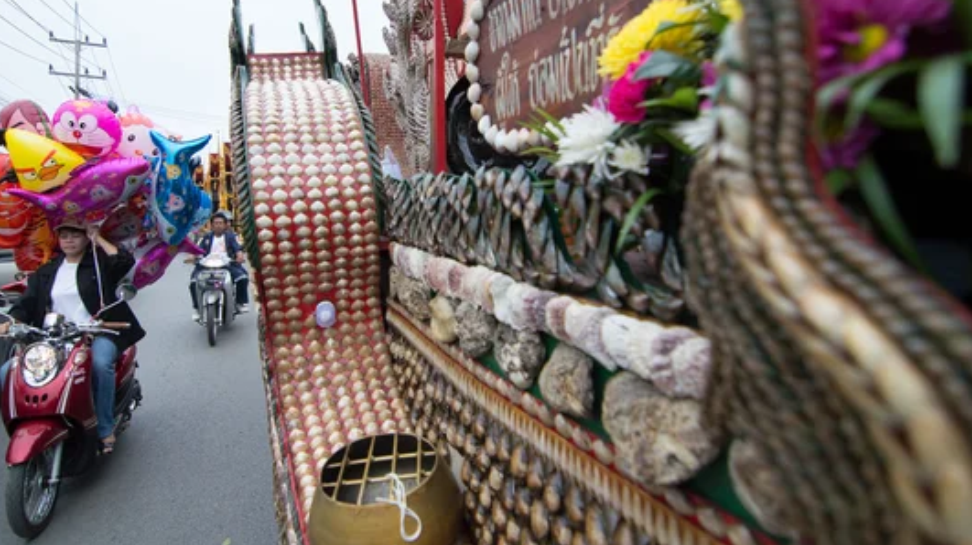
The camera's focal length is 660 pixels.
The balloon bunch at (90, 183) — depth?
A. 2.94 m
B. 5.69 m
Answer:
A.
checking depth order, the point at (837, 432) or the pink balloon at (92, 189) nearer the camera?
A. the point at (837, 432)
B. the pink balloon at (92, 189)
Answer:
A.
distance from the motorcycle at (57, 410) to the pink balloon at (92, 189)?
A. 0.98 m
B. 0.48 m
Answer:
A.
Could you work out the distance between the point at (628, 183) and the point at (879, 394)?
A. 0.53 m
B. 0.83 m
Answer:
A.
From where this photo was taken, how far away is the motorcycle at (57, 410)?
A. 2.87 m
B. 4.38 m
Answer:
A.
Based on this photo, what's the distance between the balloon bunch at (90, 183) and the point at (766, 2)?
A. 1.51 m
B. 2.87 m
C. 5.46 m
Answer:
B.
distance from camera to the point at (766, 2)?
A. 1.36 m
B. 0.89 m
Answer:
B.
